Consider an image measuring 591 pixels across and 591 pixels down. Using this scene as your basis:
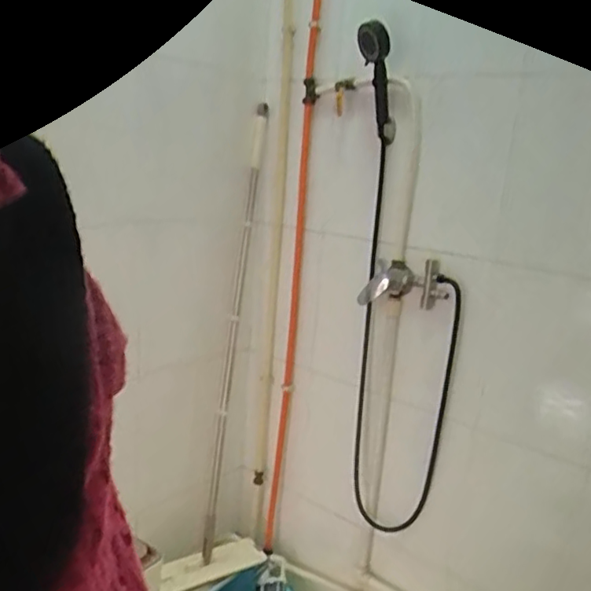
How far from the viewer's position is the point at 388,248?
4.591ft

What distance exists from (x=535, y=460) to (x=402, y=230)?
593 millimetres

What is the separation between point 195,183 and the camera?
1.747m

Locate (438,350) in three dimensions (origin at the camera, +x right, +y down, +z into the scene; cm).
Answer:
(32.6, 12.6, 137.5)

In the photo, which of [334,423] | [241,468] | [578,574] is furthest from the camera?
[241,468]

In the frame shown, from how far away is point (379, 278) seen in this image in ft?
4.640

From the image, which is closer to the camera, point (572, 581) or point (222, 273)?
point (572, 581)

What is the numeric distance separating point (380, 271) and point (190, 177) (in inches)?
26.79

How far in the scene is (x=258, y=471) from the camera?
69.28 inches

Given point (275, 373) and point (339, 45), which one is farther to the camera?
point (275, 373)

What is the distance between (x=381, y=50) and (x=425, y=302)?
0.559m

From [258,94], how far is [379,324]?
2.294 feet

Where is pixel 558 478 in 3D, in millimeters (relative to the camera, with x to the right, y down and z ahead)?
(573, 399, 1314)

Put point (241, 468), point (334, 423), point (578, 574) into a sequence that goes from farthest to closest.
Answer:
point (241, 468) → point (334, 423) → point (578, 574)

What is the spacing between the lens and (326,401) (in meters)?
1.574

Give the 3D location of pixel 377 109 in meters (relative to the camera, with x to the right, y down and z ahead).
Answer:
(0.185, -0.420, 1.360)

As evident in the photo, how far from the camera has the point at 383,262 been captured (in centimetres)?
141.0

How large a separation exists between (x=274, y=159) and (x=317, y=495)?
0.910 metres

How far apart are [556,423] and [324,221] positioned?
704 mm

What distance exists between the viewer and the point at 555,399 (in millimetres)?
1272

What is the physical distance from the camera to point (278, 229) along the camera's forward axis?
158.4 centimetres

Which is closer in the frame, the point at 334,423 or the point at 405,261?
the point at 405,261

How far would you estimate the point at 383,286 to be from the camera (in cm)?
142.1
